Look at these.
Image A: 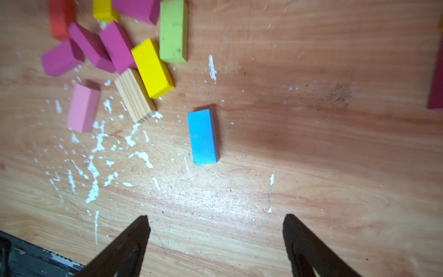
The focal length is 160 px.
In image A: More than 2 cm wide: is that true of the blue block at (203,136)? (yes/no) yes
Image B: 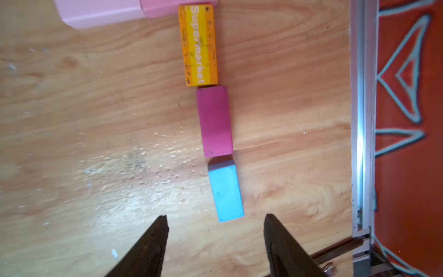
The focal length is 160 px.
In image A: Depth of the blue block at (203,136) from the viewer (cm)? 17.9
